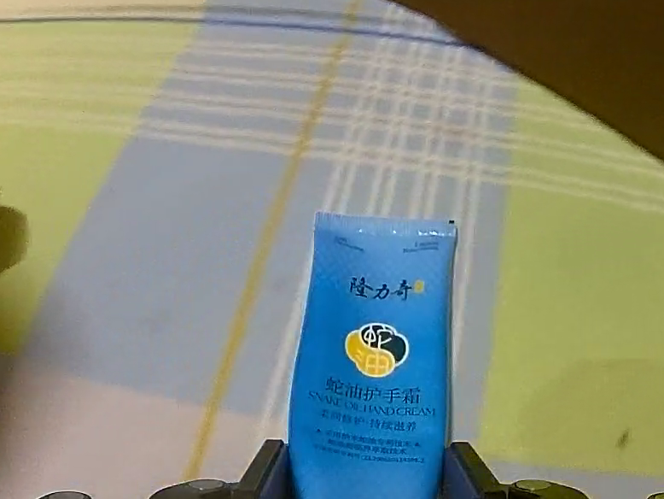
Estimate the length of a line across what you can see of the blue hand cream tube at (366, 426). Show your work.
Real size ≈ 3.7 cm
Endpoints: (289, 421), (446, 432)
Size in the image = √((446 - 289)² + (432 - 421)²) = 157 px
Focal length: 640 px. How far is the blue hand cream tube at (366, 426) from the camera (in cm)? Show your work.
Distance = focal length · real size / size in the image = 640 · 3.7 / 157 = 15.1 cm
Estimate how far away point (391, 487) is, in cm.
13.7
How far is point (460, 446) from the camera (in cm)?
13.4
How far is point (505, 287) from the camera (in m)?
0.199
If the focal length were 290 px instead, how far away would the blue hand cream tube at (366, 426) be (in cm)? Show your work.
Distance = focal length · real size / size in the image = 290 · 3.7 / 157 = 6.8 cm
